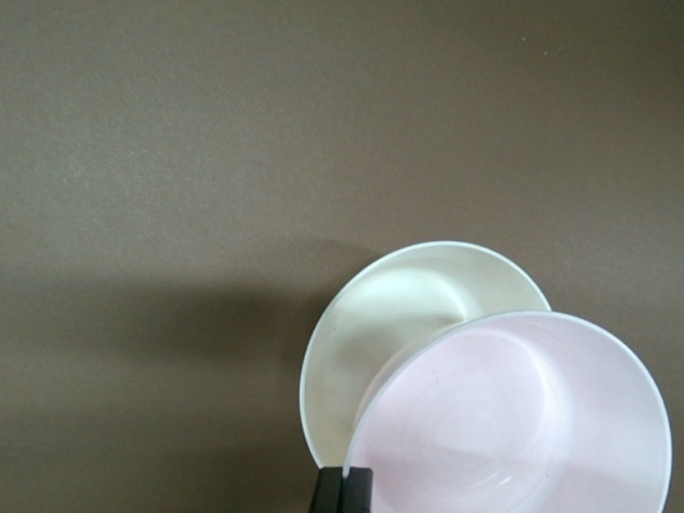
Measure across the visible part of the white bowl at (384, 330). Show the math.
Real span ≈ 12.6 cm
Edge pixels: (300, 405), (501, 255)
Span in the image = √((501 − 300)² + (405 − 255)²) = 251 px
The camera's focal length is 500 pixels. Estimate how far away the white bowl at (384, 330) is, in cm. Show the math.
Depth = focal length × real span ÷ span in the image = 500 × 12.6 ÷ 251 = 25.1 cm
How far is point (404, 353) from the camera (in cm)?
16.2
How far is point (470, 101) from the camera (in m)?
0.245
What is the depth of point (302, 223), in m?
0.227
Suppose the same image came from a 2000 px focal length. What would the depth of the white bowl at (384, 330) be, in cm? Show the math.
Depth = focal length × real span ÷ span in the image = 2000 × 12.6 ÷ 251 = 100.4 cm
